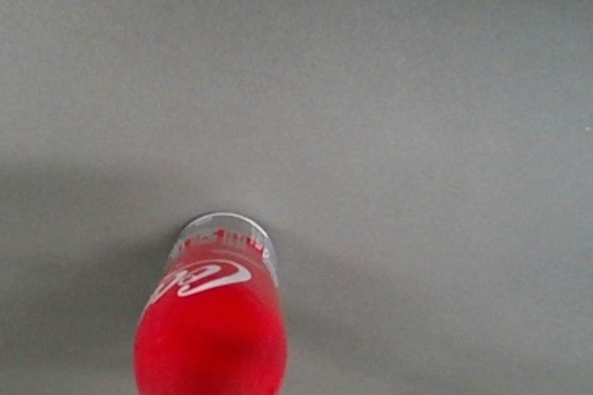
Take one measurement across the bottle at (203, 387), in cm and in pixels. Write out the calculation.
True size ≈ 4.3 cm
Edges: (137, 387), (280, 387)
Size in the image = 280 − 137 = 143 px
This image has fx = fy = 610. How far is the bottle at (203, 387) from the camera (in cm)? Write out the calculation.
Depth = focal length × true size / size in the image = 610 × 4.3 / 143 = 18.3 cm
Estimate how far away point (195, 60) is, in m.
0.28
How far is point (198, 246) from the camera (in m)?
0.24
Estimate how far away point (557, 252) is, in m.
0.30
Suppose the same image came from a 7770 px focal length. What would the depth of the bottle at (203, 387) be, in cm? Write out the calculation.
Depth = focal length × true size / size in the image = 7770 × 4.3 / 143 = 233.6 cm
